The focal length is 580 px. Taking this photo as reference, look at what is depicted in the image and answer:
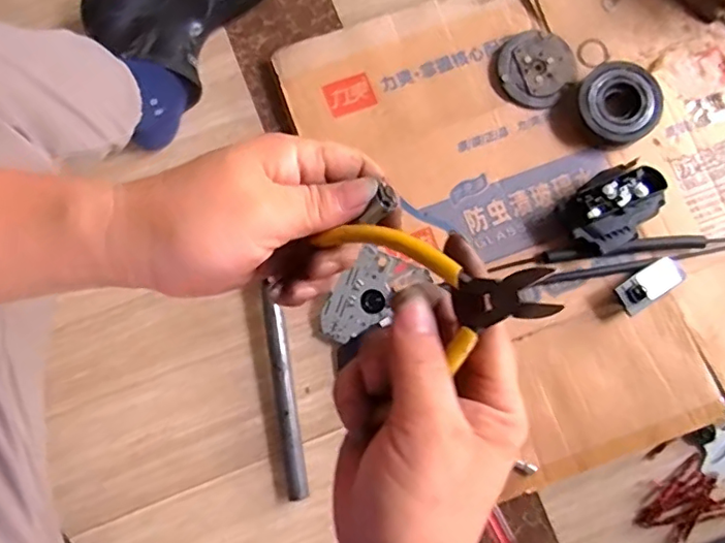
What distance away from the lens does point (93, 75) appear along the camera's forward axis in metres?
0.509

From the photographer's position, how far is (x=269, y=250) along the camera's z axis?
0.260m

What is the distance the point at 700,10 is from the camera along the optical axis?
2.598 feet

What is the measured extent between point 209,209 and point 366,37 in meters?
0.606

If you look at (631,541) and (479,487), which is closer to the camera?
(479,487)

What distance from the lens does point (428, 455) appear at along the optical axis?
213 mm

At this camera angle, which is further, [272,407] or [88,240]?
[272,407]

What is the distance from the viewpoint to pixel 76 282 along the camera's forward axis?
0.277 metres

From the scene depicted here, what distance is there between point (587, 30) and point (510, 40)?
10.7 centimetres

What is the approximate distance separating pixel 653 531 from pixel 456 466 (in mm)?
624

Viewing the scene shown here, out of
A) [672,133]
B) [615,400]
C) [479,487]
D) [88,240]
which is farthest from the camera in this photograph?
[672,133]

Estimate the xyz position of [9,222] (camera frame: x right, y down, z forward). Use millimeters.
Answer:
(-150, -21, 245)

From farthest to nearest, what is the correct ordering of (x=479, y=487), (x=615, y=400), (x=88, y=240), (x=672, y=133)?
1. (x=672, y=133)
2. (x=615, y=400)
3. (x=88, y=240)
4. (x=479, y=487)

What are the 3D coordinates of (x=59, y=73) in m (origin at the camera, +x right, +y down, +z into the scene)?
(-0.243, -0.159, 0.464)

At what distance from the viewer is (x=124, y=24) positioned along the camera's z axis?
2.408 ft

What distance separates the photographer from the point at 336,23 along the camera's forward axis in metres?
0.801

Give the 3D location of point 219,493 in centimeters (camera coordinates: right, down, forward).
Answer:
(-17.5, 27.2, 70.7)

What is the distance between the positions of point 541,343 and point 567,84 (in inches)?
13.46

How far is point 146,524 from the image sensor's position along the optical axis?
703 millimetres

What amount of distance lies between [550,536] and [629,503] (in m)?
0.104

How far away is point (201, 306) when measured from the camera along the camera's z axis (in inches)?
29.13

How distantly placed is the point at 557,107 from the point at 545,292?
0.246m

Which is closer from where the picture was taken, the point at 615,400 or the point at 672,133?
the point at 615,400
